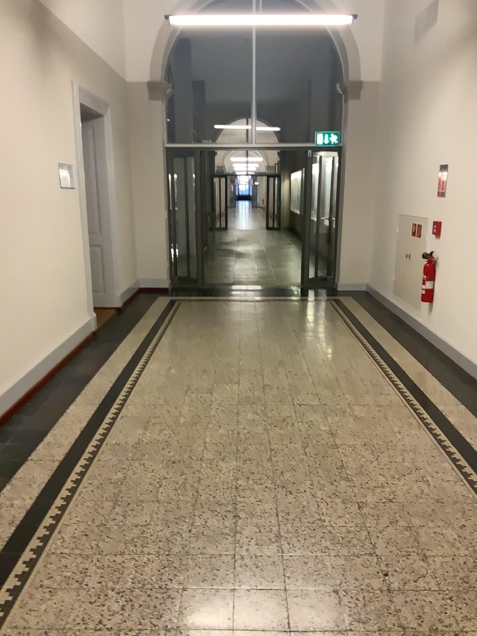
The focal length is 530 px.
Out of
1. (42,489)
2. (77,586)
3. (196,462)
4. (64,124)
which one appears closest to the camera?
(77,586)

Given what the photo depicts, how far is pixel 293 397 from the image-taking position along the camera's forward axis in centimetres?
391

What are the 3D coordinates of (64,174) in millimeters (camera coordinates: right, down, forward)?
(-1560, -1237, 4758)

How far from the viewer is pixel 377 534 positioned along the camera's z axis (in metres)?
2.37

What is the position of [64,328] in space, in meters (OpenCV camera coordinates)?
(-1.54, 0.15, 4.71)

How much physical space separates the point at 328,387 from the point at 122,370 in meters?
1.72

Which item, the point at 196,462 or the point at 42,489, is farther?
the point at 196,462

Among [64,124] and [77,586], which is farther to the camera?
[64,124]

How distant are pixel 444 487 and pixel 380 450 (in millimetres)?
458

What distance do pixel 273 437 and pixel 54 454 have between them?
4.29 ft

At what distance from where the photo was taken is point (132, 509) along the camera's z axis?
2.55 m

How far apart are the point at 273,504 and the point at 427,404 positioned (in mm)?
1655

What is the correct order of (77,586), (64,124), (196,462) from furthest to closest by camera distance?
(64,124) > (196,462) > (77,586)

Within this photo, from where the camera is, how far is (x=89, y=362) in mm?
4617

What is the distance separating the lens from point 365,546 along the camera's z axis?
2.28 metres

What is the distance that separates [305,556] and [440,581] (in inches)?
20.9

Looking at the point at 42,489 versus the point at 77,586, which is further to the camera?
the point at 42,489

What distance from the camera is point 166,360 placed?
15.5 feet

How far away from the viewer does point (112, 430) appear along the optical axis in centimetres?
339

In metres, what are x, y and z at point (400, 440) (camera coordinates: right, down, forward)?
(1.00, 0.79, 3.25)

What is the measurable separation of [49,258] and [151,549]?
2811 mm

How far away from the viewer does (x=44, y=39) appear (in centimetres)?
439

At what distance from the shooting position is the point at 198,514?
98.9 inches
